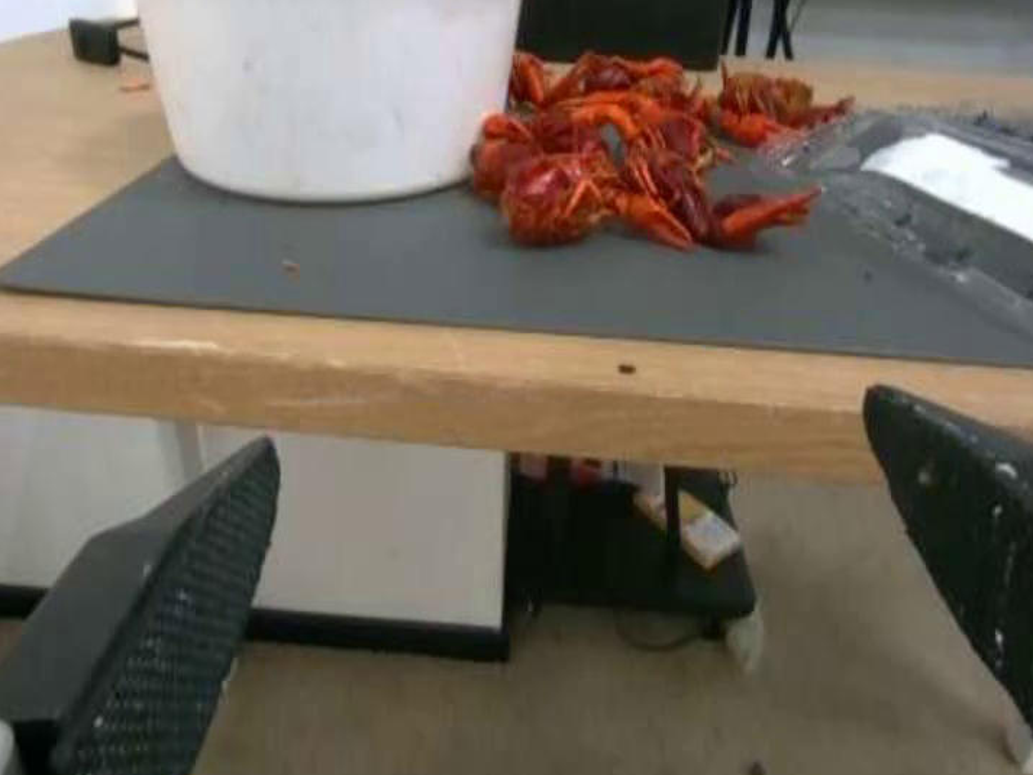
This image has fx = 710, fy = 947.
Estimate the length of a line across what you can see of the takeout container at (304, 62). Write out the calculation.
True size ≈ 18.5 cm
Opposite edges: (150, 54), (509, 73)
Size in the image = √((509 - 150)² + (73 - 54)²) = 360 px
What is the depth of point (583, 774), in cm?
104.0
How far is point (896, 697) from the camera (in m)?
1.157
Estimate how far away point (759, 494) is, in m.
1.540
